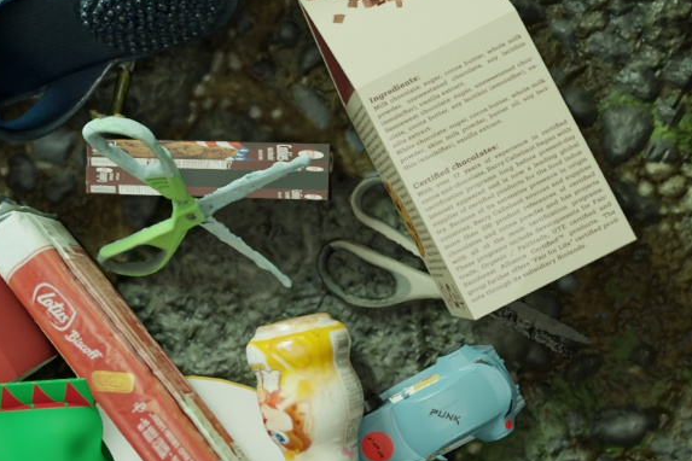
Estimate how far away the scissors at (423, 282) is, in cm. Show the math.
Edges: (353, 189), (572, 358)
Actual size parallel to the image plane ≈ 16.3 cm
Size in the image = √((572 − 353)² + (358 − 189)²) = 277 px
Focal length ≈ 1110 px
Depth = focal length × actual size / size in the image = 1110 × 16.3 / 277 = 65.3 cm
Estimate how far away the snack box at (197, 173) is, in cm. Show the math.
Edges: (85, 165), (331, 173)
Actual size parallel to the image plane ≈ 14.7 cm
Size in the image = √((331 − 85)² + (173 − 165)²) = 246 px
Depth = focal length × actual size / size in the image = 1110 × 14.7 / 246 = 66.3 cm
